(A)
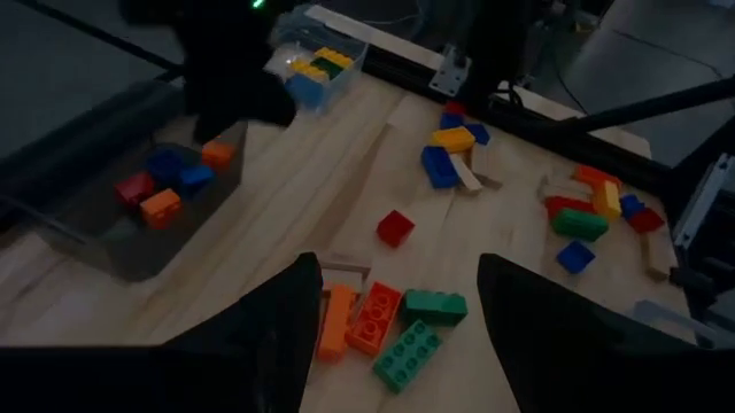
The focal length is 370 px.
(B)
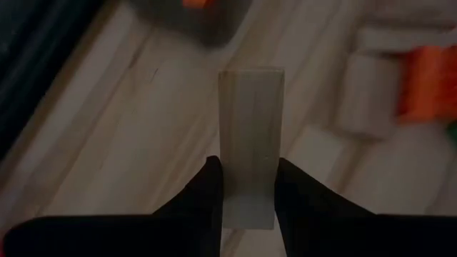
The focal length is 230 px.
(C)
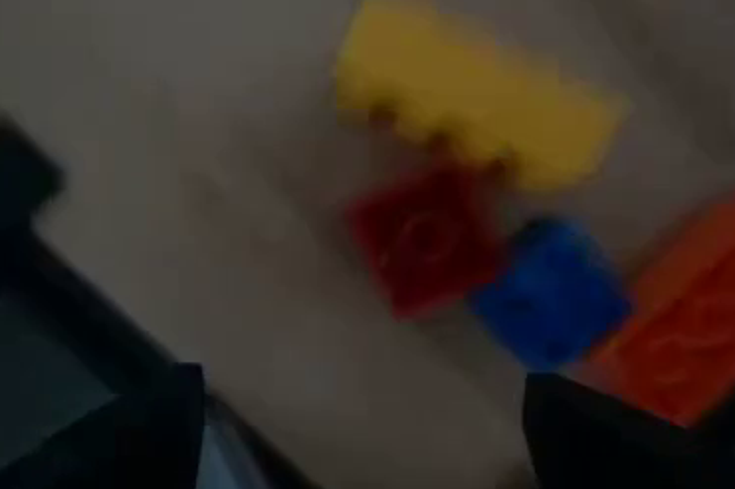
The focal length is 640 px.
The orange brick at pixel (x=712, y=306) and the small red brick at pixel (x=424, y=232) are 78 millimeters apart.
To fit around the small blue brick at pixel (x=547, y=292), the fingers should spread 35 millimeters.
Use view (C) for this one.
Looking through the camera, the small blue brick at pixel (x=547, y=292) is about 166 millimeters away.
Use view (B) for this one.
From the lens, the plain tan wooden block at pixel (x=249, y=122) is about 91 millimeters away.
